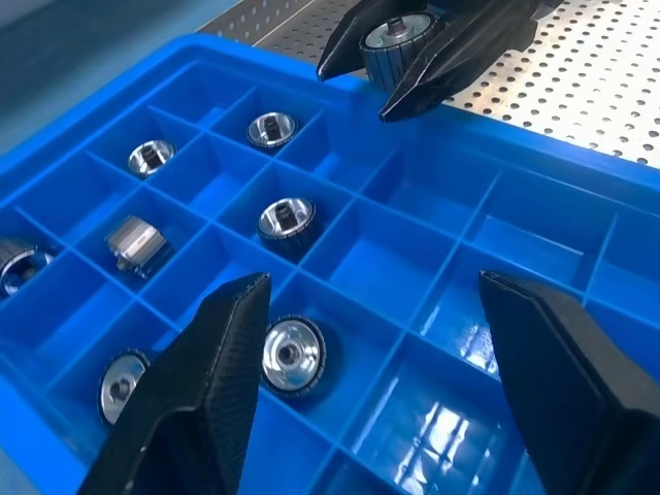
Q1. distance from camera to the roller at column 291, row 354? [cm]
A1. approx. 17.5 cm

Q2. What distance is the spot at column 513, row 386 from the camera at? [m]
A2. approx. 0.084 m

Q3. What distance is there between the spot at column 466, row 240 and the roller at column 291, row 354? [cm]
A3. approx. 9.4 cm

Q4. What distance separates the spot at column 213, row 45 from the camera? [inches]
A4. approx. 10.6 in

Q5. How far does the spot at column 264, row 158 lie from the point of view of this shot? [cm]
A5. approx. 23.2 cm

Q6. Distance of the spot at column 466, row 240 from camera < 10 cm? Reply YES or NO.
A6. NO

